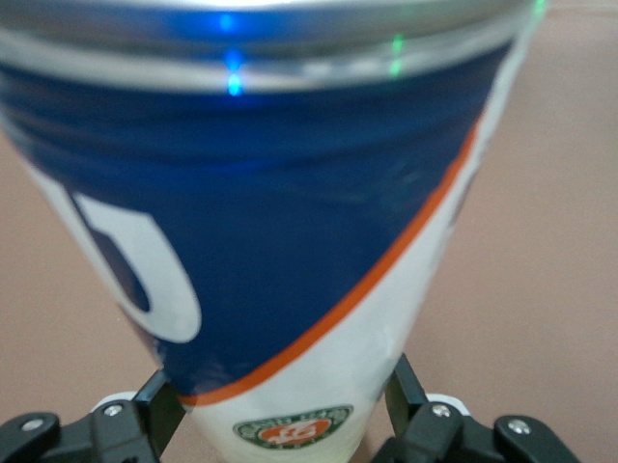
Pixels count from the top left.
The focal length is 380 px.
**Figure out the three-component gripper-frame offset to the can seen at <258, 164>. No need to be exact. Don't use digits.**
Zero centimetres to the left, nine centimetres up and five centimetres back

